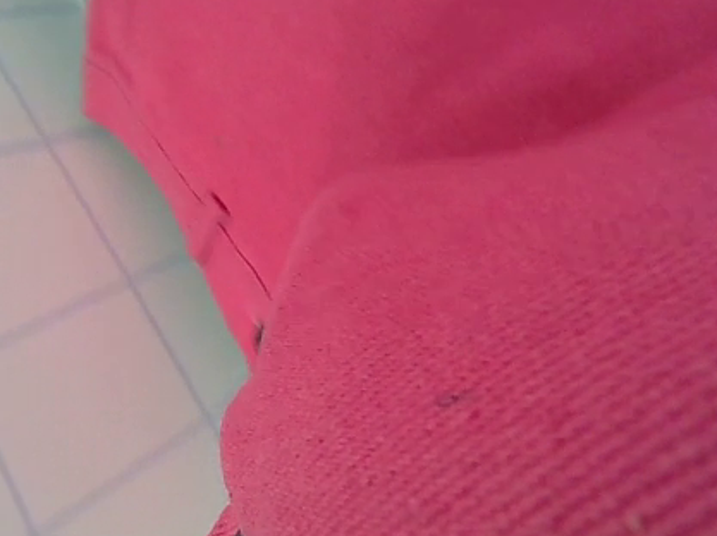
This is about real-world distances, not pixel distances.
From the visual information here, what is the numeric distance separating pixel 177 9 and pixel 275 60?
57 mm

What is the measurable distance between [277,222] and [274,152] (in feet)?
0.101

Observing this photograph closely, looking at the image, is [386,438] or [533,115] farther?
[533,115]

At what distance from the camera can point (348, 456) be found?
0.074 metres

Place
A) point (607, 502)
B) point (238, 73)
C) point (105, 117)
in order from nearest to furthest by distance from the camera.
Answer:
point (607, 502)
point (238, 73)
point (105, 117)

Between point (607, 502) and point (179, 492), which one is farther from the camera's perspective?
point (179, 492)

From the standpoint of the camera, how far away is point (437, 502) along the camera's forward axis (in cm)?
6.5

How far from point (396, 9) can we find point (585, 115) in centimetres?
6.9

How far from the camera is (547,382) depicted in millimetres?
71

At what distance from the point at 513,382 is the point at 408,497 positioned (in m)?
0.017

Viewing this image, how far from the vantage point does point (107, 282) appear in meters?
0.342

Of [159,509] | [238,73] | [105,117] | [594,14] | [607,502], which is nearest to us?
[607,502]

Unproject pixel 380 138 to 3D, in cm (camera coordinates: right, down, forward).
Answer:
(0.7, -4.6, 24.5)

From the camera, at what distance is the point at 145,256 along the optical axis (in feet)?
1.186

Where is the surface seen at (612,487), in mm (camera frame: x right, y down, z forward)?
(22, 19, 59)

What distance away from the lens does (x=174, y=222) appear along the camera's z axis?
1.249ft

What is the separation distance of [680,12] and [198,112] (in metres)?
0.193

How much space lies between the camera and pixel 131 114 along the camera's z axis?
0.334m

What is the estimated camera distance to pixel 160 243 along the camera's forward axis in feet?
1.215

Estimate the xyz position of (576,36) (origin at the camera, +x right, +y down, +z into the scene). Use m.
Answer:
(0.060, -0.064, 0.197)

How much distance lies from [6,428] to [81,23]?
239 millimetres

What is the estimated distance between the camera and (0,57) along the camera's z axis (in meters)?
0.347

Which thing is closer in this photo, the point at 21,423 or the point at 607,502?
the point at 607,502
